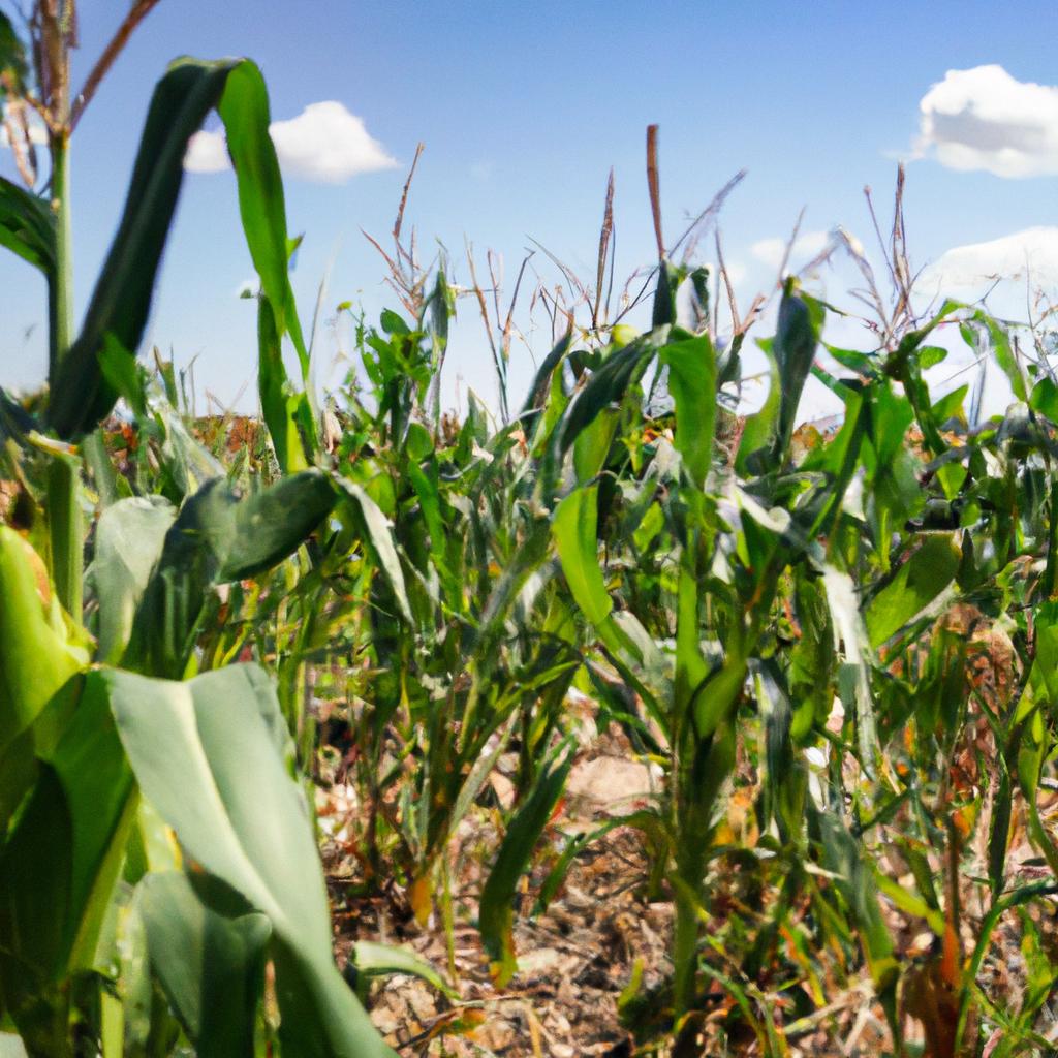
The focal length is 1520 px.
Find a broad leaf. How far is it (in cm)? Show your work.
Position in the image: (136, 243)
Edge pixels: (67, 436), (200, 61)
Span in the image = √((200 − 67)² + (436 − 61)²) = 398 px
Actual span ≈ 38.7 cm
Distance = focal length × actual span ÷ span in the image = 1520 × 38.7 ÷ 398 = 147.8 cm
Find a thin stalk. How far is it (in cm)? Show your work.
Position in the image: (60, 344)
Edge pixels: (60, 128), (78, 623)
Span in the image = √((78 − 60)² + (623 − 128)²) = 495 px
Actual span ≈ 47.1 cm
Distance = focal length × actual span ÷ span in the image = 1520 × 47.1 ÷ 495 = 144.6 cm
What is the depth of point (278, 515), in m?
1.44
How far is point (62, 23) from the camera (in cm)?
141.6
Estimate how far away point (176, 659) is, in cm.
139.5
